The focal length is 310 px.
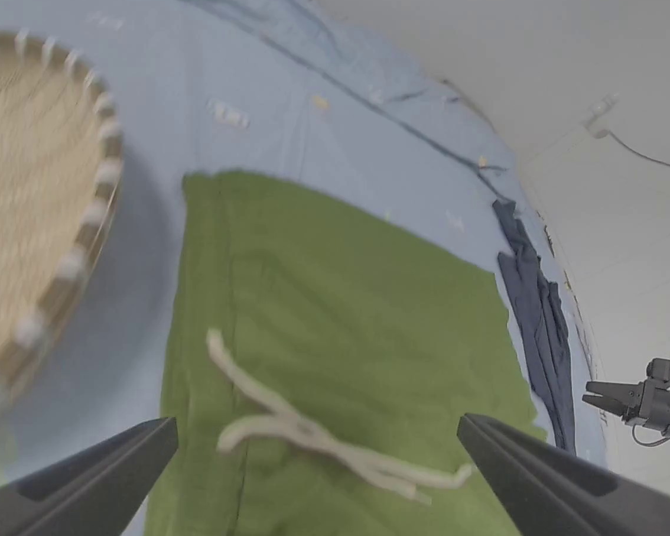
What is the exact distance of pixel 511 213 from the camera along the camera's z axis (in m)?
0.762

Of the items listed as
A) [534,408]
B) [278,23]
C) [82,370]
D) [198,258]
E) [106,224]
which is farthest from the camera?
[278,23]

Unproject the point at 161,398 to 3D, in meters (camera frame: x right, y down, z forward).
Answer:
(-0.098, 0.075, 0.150)

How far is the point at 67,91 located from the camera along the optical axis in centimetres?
14.0

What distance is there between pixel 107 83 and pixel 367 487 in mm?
412

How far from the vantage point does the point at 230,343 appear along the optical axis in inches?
6.76

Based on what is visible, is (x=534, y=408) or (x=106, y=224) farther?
(x=534, y=408)

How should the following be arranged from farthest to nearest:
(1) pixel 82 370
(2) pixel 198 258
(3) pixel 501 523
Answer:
(3) pixel 501 523 > (2) pixel 198 258 > (1) pixel 82 370

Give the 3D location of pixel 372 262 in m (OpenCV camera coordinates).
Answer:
(0.037, -0.005, 0.299)

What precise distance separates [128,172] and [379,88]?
51.1 cm

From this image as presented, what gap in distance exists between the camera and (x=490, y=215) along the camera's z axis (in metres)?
0.686

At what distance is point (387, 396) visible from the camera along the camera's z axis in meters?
0.222

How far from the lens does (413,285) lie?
321 millimetres

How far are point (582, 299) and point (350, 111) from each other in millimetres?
972

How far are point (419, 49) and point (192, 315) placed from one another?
164.9 centimetres

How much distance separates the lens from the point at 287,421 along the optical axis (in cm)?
16.5

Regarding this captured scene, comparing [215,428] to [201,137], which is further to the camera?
[201,137]

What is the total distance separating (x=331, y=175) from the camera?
359 millimetres

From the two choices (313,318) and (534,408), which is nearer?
(313,318)

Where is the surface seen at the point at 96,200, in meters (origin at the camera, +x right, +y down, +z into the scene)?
(-0.103, -0.030, 0.109)

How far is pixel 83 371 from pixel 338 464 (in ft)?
0.530

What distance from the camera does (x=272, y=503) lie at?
13.0 centimetres

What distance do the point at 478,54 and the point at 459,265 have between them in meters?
1.470
